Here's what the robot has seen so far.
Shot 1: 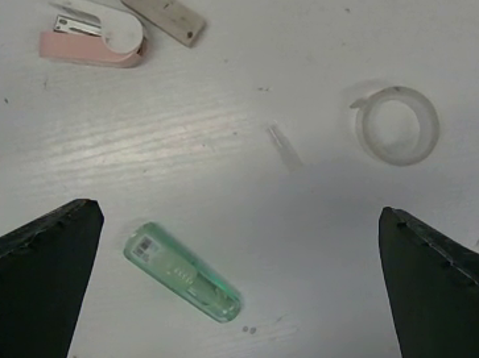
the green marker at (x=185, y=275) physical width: 2.7cm
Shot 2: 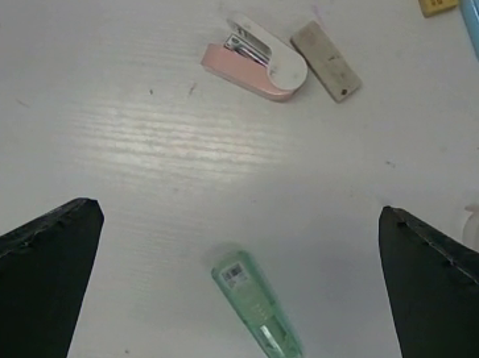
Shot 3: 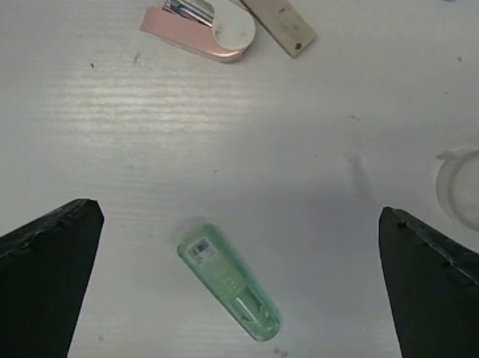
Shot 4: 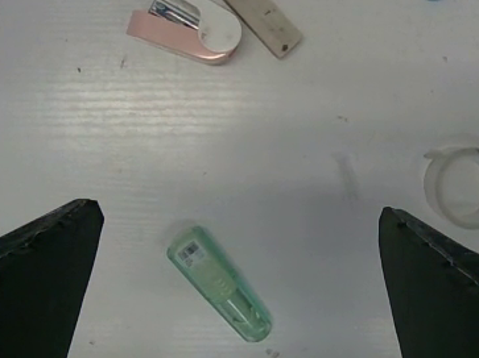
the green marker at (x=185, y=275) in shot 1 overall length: 8.5cm
